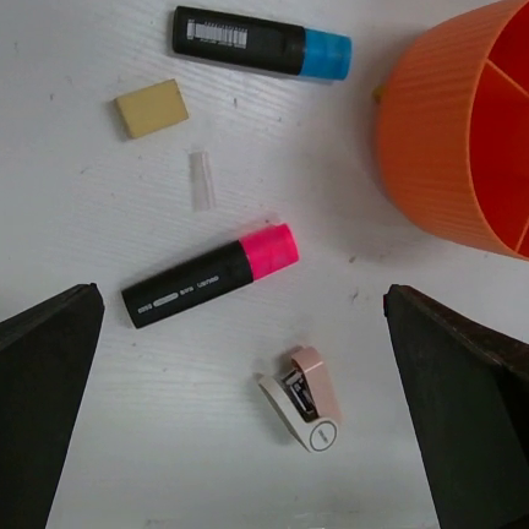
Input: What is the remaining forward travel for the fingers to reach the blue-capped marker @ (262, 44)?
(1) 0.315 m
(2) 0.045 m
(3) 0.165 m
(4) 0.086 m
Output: 3
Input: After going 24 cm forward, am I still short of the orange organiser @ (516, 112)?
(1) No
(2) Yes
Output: 1
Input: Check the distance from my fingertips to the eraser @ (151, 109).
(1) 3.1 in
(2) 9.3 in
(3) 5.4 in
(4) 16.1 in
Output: 3
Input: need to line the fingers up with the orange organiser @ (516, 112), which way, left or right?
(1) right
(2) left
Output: 1
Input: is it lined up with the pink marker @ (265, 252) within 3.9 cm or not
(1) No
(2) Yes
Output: 1
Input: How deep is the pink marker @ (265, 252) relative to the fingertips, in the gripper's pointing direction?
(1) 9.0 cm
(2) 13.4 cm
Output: 1
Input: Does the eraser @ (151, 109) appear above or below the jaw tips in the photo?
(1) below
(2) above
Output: 2
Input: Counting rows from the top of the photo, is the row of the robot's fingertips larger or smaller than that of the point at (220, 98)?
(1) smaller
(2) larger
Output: 2
